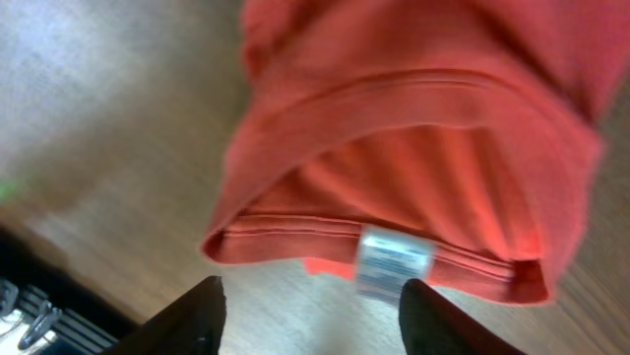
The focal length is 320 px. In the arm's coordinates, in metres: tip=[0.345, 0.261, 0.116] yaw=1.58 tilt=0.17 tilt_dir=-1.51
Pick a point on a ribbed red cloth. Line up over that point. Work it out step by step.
Ribbed red cloth: at (416, 133)
Where the gripper would land: (339, 180)
Error right in the picture ~ 0.035 m
Error up in the picture ~ 0.025 m
Picture right, in the arm's axes = (cos(yaw), sin(yaw)) = (cos(1.58), sin(1.58)) = (-0.009, 1.000)
Picture up, in the arm's axes = (-sin(yaw), cos(yaw)) = (-1.000, -0.009)
Move = error right * picture right + error up * picture up = 0.035 * (-0.009, 1.000) + 0.025 * (-1.000, -0.009) = (-0.025, 0.035) m
Target = tip + move = (0.345, 0.261) + (-0.025, 0.035) = (0.320, 0.296) m
Length of the move = sqrt((-0.025)**2 + 0.035**2) = 0.043 m
Lined up before moving (within 0.02 m)? 0.043 >= 0.02, so no
